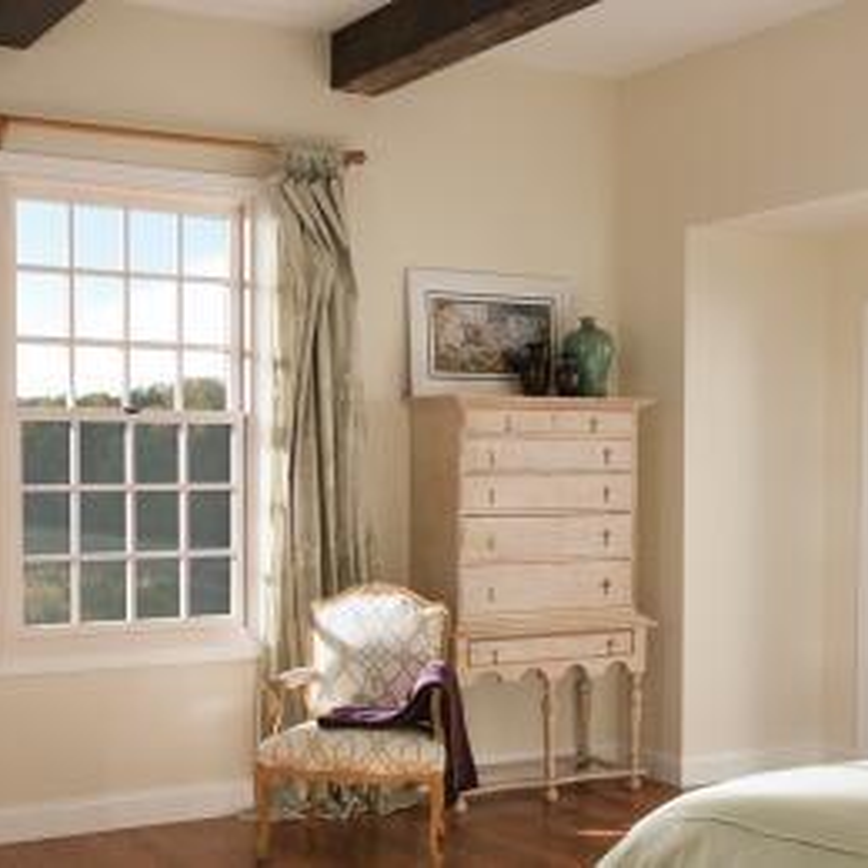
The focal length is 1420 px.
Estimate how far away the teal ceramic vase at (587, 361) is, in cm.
604.7
